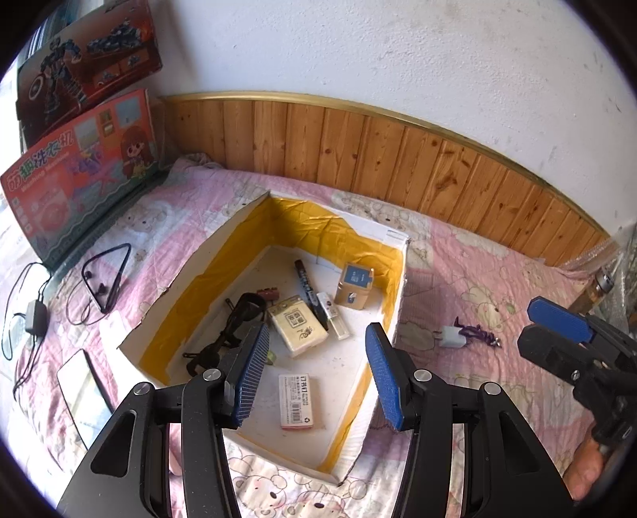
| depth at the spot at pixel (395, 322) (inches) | 9 |
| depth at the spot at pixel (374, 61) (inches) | 15 |
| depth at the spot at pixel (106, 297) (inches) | 13 |
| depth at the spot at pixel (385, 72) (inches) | 15 |
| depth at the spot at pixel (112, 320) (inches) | 11 |
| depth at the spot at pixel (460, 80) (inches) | 13 |
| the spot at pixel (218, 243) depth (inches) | 12 |
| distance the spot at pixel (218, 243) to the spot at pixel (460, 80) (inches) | 22 |
